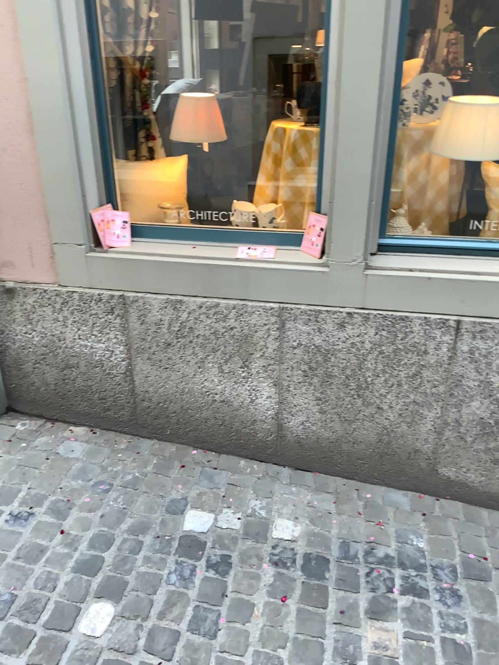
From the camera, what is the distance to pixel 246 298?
206cm

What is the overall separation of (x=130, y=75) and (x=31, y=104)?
47 cm

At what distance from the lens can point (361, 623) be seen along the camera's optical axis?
1697 millimetres

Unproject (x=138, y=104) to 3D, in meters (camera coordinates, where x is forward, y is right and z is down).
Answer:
(2.28, -0.46, -0.91)

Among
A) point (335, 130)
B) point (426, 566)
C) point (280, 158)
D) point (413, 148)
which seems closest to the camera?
point (335, 130)

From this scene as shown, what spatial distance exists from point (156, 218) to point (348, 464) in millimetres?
1277

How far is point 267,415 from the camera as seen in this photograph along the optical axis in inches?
88.0

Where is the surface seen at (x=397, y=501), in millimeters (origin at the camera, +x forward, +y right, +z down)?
(2172, 588, 694)

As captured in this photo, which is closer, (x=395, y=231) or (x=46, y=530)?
(x=46, y=530)

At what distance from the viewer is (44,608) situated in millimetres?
1650

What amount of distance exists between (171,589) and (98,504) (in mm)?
458

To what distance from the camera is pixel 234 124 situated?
3469 mm

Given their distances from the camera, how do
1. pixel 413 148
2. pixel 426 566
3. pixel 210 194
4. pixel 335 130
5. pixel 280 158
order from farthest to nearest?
pixel 210 194 > pixel 280 158 > pixel 413 148 > pixel 426 566 > pixel 335 130

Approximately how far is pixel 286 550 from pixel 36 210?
156 cm

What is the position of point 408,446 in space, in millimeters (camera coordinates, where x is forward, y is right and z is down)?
(2154, 623, 475)

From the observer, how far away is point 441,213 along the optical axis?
2297 millimetres

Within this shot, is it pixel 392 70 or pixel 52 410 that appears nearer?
pixel 392 70

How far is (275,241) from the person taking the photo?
2.12 m

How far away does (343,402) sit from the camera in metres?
2.14

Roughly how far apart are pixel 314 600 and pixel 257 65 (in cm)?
289

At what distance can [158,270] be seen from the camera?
2.10m

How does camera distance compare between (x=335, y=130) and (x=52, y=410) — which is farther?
(x=52, y=410)

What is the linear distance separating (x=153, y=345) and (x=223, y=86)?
1.95 metres
